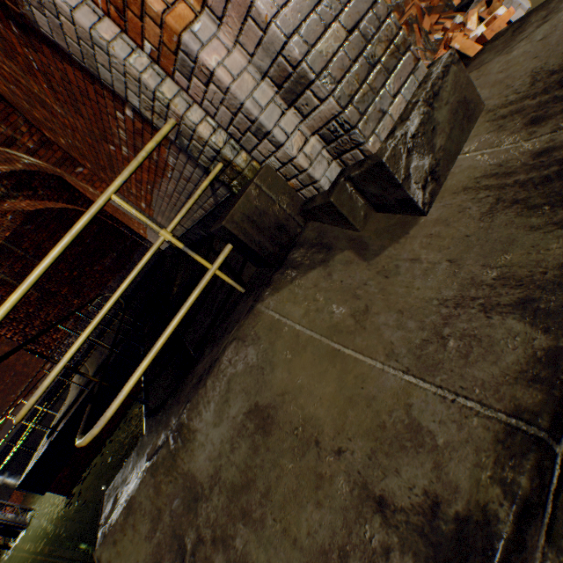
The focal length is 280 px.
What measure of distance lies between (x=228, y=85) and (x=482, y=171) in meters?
1.33

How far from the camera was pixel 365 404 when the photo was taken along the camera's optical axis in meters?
1.12

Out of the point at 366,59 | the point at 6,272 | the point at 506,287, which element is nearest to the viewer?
the point at 506,287

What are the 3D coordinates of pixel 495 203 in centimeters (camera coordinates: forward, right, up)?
(125, 95, 35)

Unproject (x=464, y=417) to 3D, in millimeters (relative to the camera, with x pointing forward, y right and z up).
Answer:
(866, 564, -418)

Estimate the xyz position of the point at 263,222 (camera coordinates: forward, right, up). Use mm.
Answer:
(1782, -114, 376)

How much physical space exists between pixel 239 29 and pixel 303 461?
1904 mm

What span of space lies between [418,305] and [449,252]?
292mm

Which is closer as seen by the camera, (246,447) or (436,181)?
(246,447)

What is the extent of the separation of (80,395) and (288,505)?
9.92 m

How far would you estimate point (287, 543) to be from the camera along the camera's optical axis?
101cm

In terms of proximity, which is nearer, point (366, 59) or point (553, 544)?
point (553, 544)

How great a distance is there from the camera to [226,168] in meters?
1.96

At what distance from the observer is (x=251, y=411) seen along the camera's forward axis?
1.41m

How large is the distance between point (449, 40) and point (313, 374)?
382cm

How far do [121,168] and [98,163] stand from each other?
0.90m

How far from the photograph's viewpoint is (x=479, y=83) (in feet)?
5.96

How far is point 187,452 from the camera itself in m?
1.44

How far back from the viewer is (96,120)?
3.06 metres

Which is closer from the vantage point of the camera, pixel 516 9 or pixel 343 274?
pixel 343 274

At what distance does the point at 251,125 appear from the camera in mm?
1554

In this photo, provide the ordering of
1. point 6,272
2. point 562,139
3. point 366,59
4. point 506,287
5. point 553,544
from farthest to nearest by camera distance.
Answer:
point 6,272, point 366,59, point 562,139, point 506,287, point 553,544

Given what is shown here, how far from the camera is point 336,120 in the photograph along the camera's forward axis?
1.41 meters
